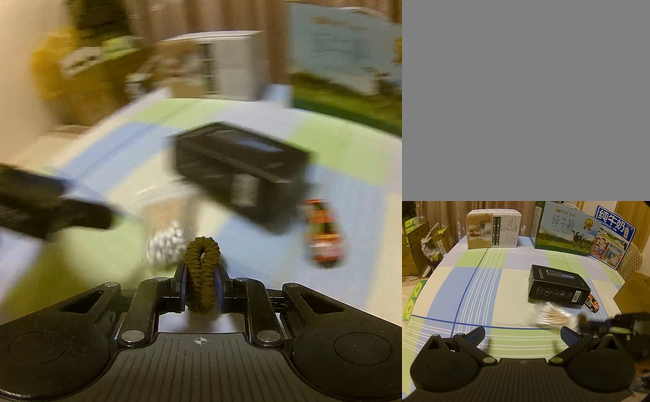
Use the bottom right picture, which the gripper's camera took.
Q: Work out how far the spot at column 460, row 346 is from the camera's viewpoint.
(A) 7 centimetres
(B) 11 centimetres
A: A
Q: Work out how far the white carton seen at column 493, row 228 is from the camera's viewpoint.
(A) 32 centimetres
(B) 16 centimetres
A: A
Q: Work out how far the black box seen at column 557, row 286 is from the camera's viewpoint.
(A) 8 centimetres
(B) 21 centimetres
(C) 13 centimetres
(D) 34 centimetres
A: B
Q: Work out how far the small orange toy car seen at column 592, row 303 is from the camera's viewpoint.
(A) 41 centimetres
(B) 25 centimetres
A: B
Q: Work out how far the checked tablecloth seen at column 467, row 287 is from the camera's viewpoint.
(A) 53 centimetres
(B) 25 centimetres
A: B
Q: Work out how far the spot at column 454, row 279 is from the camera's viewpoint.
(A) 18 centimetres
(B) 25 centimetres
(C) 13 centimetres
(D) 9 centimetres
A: B
